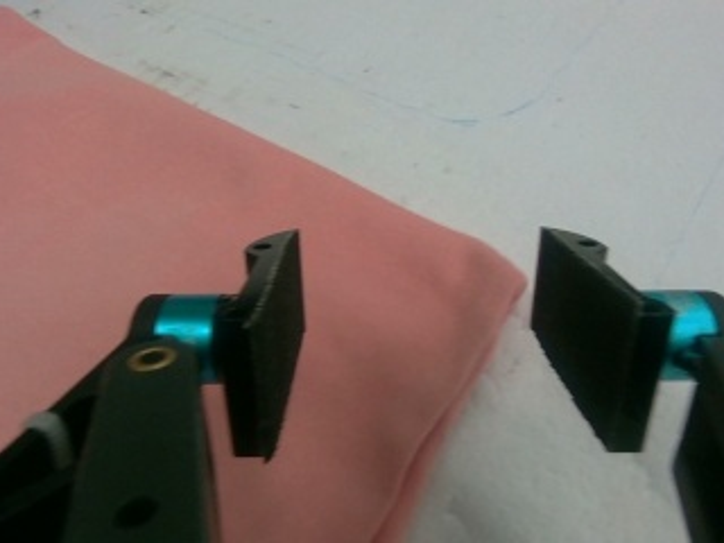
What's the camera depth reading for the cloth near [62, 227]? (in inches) 7.4 inches
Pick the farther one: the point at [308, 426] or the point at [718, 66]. the point at [718, 66]
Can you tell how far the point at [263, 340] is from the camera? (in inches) 3.1 inches
